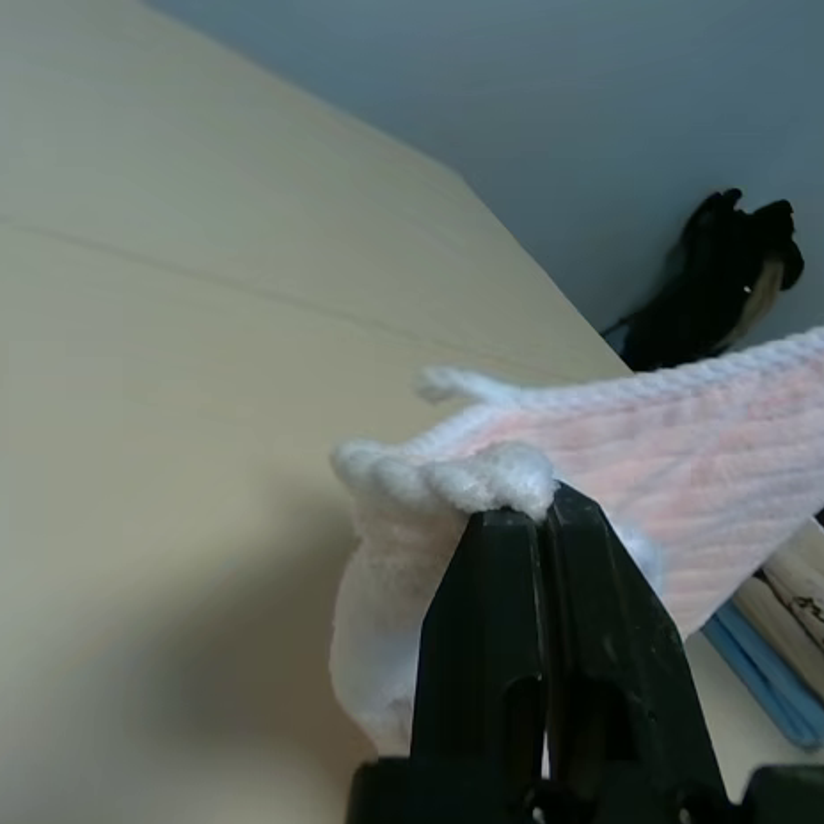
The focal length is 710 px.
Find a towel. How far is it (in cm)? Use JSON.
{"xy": [796, 711], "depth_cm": 45.2}
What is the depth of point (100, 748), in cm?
20.8
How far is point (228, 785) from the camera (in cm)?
22.2
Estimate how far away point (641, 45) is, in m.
1.38
